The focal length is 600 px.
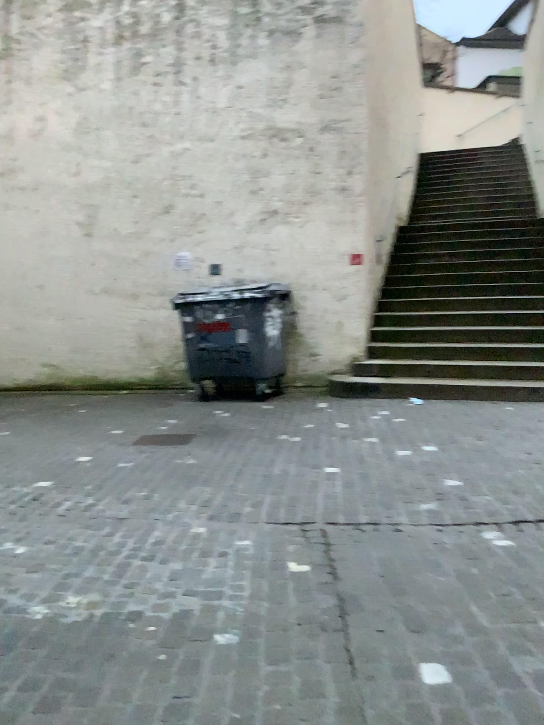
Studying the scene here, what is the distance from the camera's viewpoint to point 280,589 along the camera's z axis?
269cm

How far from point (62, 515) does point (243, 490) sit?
3.87 ft

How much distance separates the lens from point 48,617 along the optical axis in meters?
2.51

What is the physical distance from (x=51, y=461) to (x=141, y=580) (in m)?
2.45

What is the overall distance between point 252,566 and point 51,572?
99 cm

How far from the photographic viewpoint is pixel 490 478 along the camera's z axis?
4.11 metres

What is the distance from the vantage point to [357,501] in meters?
3.83

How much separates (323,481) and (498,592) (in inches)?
68.2

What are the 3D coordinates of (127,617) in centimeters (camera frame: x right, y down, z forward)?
(-59, 108, 249)

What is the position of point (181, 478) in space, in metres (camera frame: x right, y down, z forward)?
(-0.66, 0.91, 4.44)

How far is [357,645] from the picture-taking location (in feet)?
7.22

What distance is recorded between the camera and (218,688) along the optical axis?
198cm

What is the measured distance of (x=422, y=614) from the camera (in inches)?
95.3

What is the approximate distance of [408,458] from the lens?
457 cm

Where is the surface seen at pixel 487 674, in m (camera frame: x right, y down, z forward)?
(0.72, 1.06, 2.01)

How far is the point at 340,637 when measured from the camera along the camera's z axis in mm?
2264
